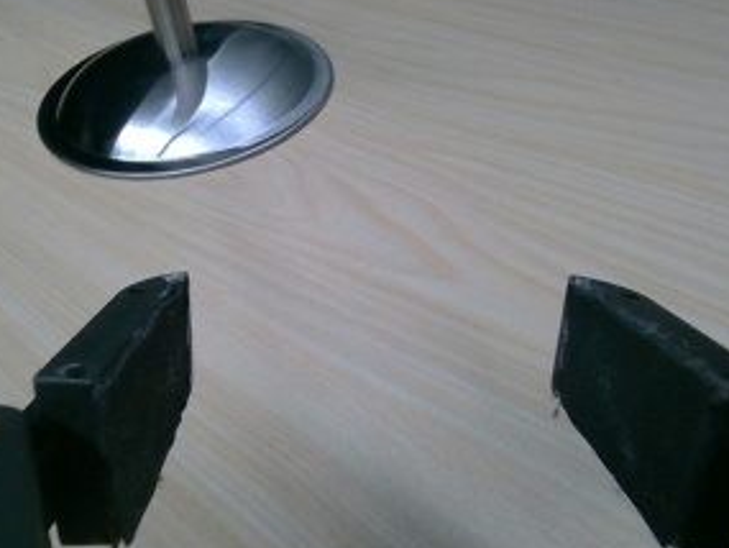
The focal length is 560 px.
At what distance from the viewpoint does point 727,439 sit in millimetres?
68

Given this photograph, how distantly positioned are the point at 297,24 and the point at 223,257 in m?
0.18

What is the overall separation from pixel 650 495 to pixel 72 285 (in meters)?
0.18

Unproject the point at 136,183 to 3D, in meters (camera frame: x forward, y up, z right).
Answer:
(0.227, 0.038, -0.096)

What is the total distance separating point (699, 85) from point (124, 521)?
0.29m

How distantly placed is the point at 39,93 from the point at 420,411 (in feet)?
0.85

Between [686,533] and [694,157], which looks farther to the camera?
[694,157]

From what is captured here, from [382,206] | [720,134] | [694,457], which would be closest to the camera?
[694,457]

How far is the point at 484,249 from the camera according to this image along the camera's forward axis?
197 mm

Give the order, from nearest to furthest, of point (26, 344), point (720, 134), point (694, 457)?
point (694, 457) → point (26, 344) → point (720, 134)

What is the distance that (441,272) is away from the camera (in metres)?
0.19

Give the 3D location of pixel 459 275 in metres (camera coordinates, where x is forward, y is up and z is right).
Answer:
(0.190, 0.000, 0.031)

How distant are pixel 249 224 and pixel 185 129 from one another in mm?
72

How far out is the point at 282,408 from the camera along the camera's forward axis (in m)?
0.16

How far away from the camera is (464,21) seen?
1.018ft

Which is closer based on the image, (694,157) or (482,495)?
(482,495)

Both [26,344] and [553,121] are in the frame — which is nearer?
[26,344]

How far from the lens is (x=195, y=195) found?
0.721 feet

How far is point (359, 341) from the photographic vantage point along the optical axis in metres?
0.17

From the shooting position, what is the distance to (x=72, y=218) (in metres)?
0.21

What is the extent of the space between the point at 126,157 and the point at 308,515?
17.3cm

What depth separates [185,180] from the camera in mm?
227

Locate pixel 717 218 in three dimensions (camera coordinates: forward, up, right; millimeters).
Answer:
(204, 19, 123)
